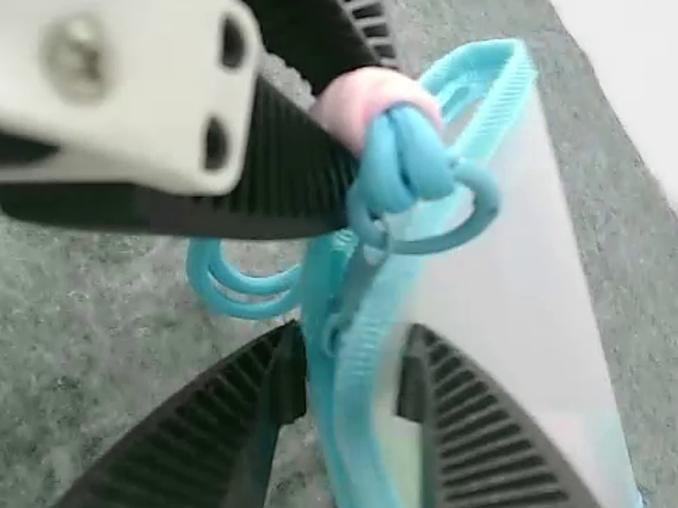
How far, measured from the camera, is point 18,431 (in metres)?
0.190

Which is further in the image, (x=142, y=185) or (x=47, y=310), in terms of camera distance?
(x=47, y=310)

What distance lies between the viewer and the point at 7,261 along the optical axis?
0.687 feet

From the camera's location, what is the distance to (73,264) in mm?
218

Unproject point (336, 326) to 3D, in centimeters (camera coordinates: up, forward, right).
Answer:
(-1.5, 13.2, -0.1)

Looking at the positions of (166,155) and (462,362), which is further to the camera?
(462,362)

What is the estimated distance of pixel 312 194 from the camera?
109mm

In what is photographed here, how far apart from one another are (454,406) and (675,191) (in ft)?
1.627

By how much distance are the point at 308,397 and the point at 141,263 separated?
11.8cm

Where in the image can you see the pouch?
(521, 278)

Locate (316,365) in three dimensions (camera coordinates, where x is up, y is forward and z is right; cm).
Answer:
(-2.4, 13.6, -0.5)

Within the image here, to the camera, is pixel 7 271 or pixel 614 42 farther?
pixel 614 42

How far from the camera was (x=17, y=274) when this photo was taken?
20.9 centimetres

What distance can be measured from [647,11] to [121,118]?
56.6cm

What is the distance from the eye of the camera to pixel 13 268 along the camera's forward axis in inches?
8.23

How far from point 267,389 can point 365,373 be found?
25 mm

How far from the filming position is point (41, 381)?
0.198m

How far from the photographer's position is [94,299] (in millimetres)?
216
